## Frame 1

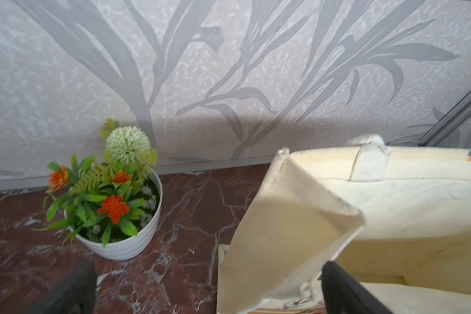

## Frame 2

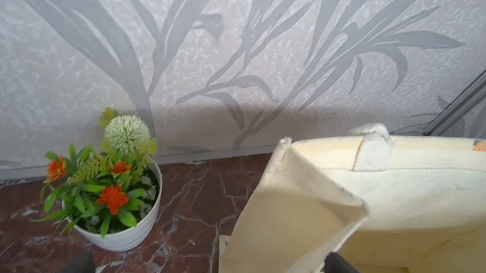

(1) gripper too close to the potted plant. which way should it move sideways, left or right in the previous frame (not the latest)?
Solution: right
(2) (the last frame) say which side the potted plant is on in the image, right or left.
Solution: left
